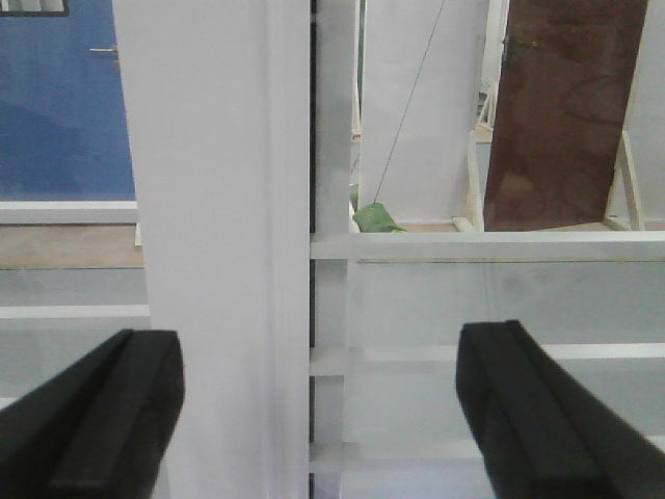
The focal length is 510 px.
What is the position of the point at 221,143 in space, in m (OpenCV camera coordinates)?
(-0.047, -0.040, 0.248)

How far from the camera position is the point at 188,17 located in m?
0.229

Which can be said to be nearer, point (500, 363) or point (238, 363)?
point (500, 363)

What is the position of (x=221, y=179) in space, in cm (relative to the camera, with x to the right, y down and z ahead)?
(-4.8, -2.4, 25.4)

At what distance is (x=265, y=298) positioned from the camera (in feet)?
0.904

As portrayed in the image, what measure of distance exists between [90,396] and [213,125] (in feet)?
0.568

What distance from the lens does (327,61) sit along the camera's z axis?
0.264 m

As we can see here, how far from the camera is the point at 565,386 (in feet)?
0.302

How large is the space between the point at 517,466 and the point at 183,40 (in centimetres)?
21.5

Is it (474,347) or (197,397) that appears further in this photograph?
(197,397)

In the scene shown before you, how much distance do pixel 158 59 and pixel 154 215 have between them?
7.6 cm

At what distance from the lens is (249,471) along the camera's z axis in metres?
0.314

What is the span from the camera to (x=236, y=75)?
0.238 metres

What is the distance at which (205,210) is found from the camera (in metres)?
0.259

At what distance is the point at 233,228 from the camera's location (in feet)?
0.858

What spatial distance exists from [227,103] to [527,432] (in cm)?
20.0

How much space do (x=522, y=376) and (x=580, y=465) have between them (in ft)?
0.070

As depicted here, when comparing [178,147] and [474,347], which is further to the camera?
[178,147]

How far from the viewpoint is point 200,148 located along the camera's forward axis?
9.78 inches

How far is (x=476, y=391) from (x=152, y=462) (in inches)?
2.49

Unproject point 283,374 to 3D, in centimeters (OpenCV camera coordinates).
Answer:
(-2.0, 8.5, 29.4)
